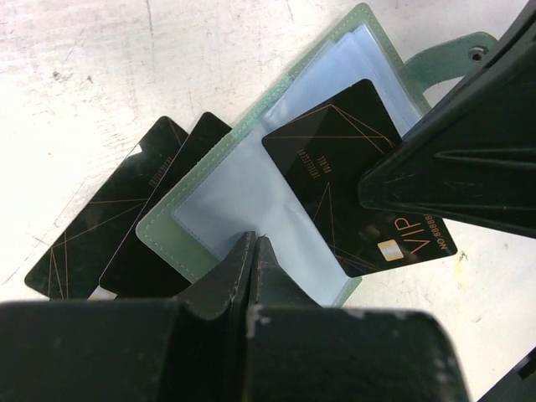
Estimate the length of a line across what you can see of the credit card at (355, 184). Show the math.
True size ≈ 8.3 cm
Edge pixels: (314, 107), (400, 267)
Apparent size = sqrt((400 - 314)^2 + (267 - 107)^2) = 182 px
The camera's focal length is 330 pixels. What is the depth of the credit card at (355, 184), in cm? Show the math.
Distance from the camera = focal length * true size / apparent size = 330 * 8.3 / 182 = 15.0 cm
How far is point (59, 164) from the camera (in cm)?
12.6
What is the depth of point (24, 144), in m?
0.121
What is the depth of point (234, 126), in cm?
15.2
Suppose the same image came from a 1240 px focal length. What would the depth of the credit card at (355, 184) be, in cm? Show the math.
Distance from the camera = focal length * true size / apparent size = 1240 * 8.3 / 182 = 56.5 cm
